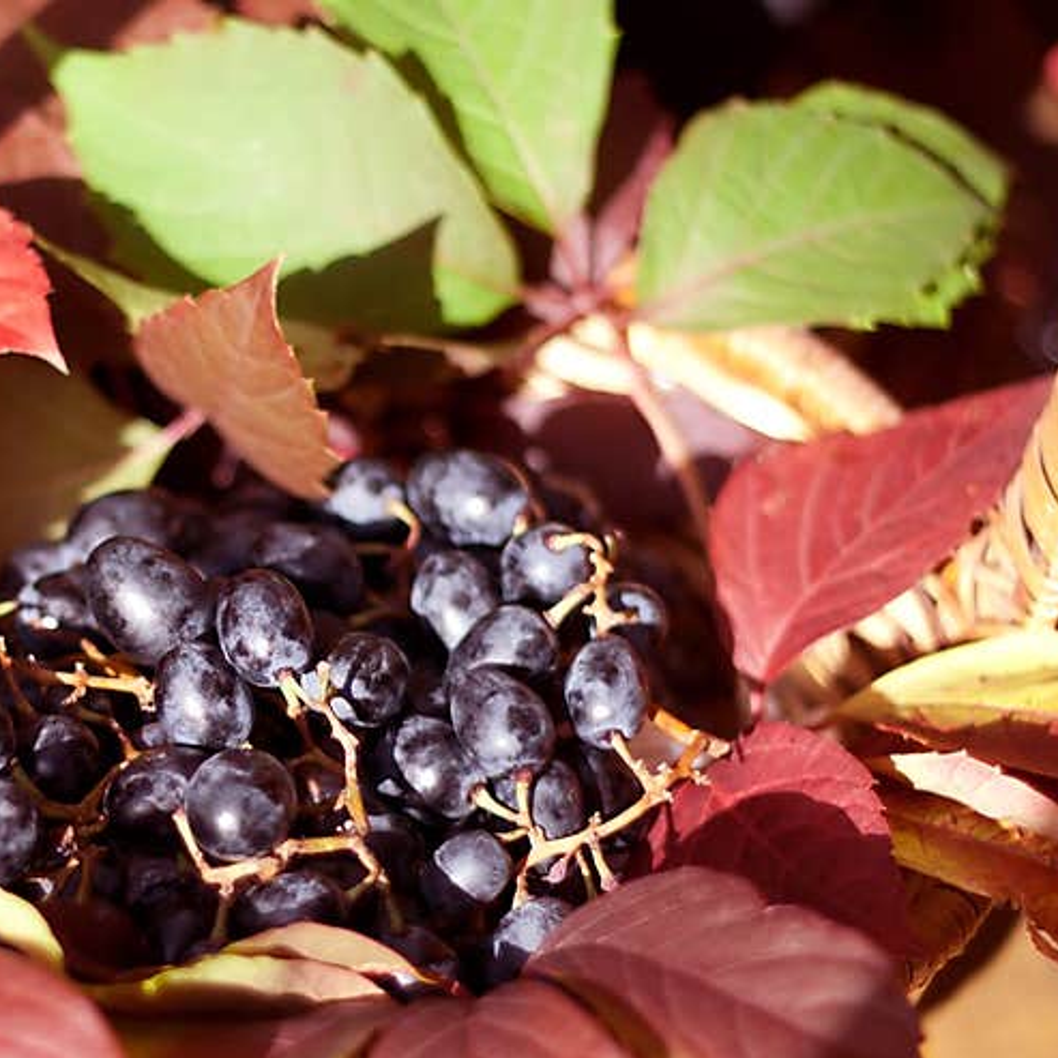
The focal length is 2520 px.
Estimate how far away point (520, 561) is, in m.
0.398
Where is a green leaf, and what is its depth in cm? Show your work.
Location: (286, 177)
Opposite edges: (54, 78), (518, 275)
Size in pixels = √((518 - 54)² + (275 - 78)²) = 504 px
Real size ≈ 8.4 cm
Depth = focal length · real size / size in pixels = 2520 · 8.4 / 504 = 42.0 cm
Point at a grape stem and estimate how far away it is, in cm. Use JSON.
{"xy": [52, 674], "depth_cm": 37.3}
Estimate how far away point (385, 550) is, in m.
0.412
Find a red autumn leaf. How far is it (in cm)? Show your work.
Location: (745, 988)
Opposite edges: (561, 923), (917, 1056)
Size in pixels = √((917 - 561)² + (1056 - 923)²) = 380 px
Real size ≈ 4.7 cm
Depth = focal length · real size / size in pixels = 2520 · 4.7 / 380 = 31.2 cm
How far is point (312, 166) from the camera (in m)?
0.420
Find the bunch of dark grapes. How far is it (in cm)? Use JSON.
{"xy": [282, 715], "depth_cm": 38.0}
